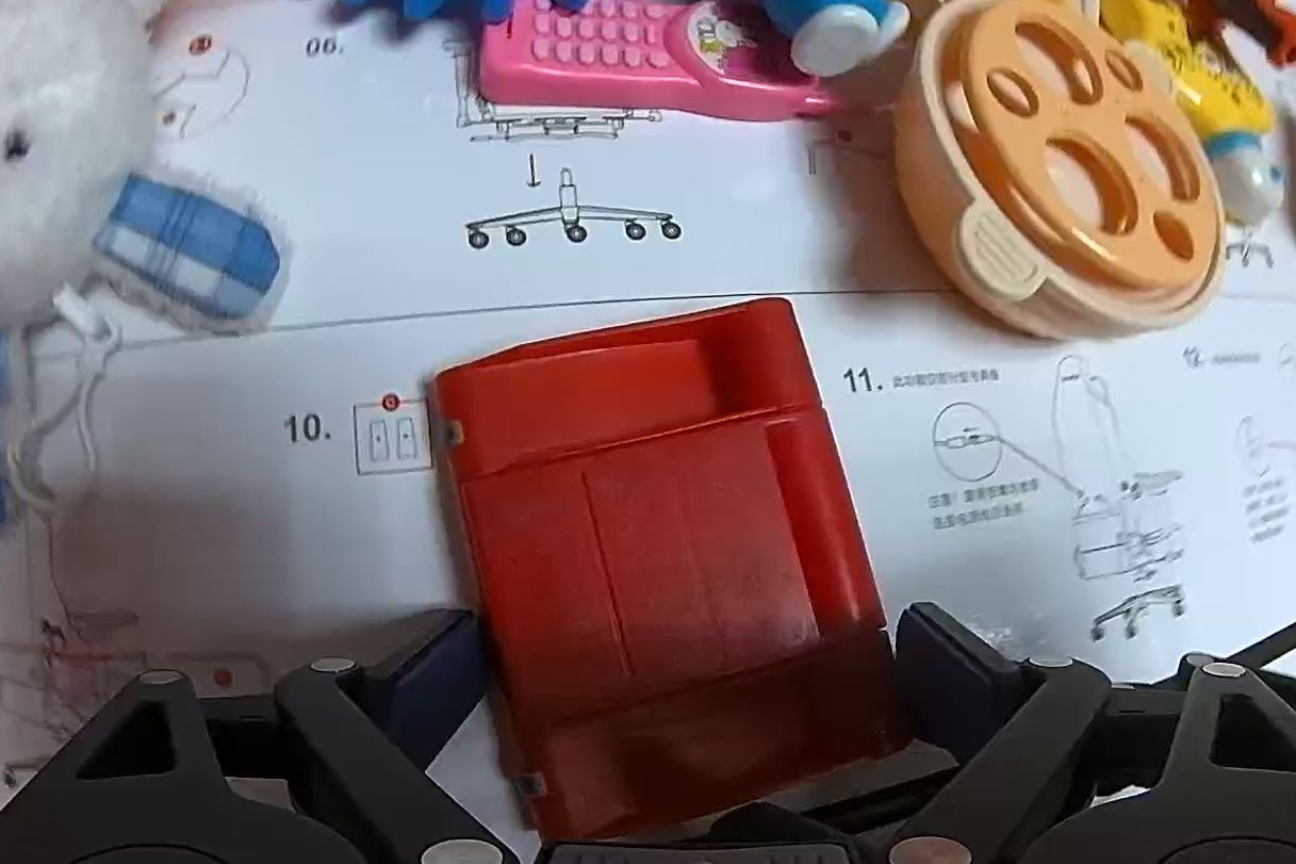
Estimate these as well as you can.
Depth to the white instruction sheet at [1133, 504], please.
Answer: About 21.4cm from the camera.
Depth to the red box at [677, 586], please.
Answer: About 14.6cm from the camera.
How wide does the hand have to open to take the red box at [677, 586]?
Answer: Looks like 7.2cm.
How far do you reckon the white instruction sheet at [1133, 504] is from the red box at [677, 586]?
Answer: Around 15.1cm.
